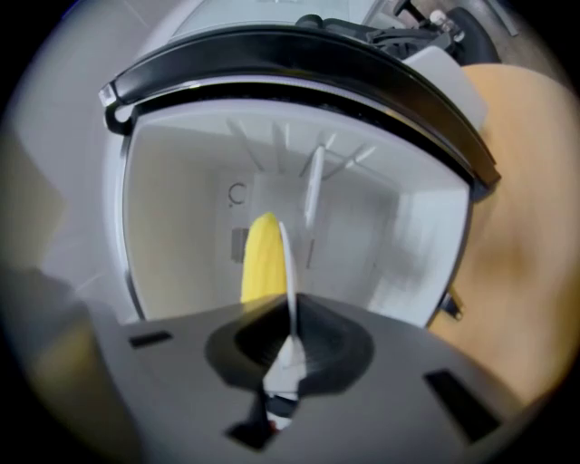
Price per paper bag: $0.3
[request] what is distance of the point at column 261, row 258 to the camera
Use millimetres. No need to be exact.
[reply] 127
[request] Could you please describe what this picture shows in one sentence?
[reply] A wide-angle view looks down past a dark gripper mount into a pale, open container with a black rim, with a long yellow object in front of it.
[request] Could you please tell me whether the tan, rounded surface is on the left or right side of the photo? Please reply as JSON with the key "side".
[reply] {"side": "right"}
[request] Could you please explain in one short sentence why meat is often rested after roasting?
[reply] Resting helps the meat keep more of its juices when it is cut.
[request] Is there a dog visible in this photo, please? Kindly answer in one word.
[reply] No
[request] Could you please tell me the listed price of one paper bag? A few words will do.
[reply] $0.3 per bag
[request] From where the camera stands, is point column 283, row 111 or point column 382, row 192 closer?
[reply] point column 283, row 111
[request] If you measured from the camera, would point column 267, row 166 or point column 177, row 138 be closer?
[reply] point column 177, row 138
